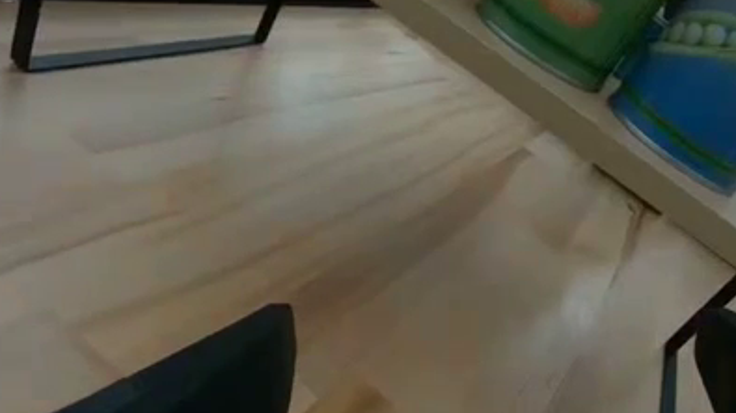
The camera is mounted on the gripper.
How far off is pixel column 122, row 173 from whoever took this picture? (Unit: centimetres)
approximately 31.0 centimetres
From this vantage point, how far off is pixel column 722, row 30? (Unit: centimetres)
approximately 20.2 centimetres
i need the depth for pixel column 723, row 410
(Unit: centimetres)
approximately 9.0 centimetres
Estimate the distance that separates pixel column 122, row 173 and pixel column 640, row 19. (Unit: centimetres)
approximately 24.5 centimetres
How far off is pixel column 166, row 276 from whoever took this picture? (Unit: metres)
approximately 0.270 metres
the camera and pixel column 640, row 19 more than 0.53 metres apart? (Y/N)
N
